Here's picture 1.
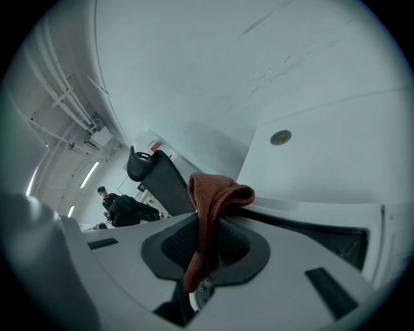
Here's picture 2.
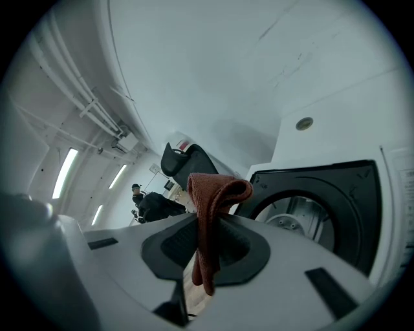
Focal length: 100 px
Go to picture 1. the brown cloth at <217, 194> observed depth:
0.099 m.
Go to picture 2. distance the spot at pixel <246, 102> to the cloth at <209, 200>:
0.521 m.
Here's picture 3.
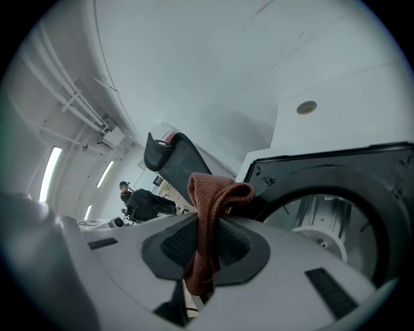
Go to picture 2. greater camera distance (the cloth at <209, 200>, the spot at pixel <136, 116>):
The spot at pixel <136, 116>.
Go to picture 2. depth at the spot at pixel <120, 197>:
3.599 m.
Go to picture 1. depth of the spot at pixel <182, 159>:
1.179 m.
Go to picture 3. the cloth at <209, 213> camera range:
0.094 m.
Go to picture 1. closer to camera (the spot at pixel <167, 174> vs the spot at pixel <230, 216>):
The spot at pixel <230, 216>.
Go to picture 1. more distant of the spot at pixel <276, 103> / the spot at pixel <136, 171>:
The spot at pixel <136, 171>.
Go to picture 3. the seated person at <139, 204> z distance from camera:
1.263 m.
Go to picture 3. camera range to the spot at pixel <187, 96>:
0.550 m.
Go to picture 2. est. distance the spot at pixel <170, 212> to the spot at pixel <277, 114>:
1.921 m.
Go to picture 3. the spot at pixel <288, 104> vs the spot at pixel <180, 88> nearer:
The spot at pixel <288, 104>.
